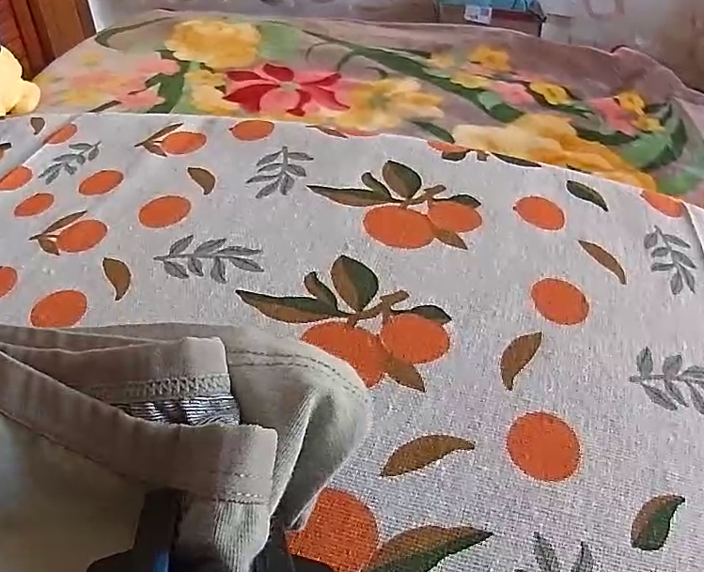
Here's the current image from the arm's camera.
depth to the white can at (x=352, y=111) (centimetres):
not in view
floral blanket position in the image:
(x=356, y=85)
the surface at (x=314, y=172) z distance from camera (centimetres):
23.7
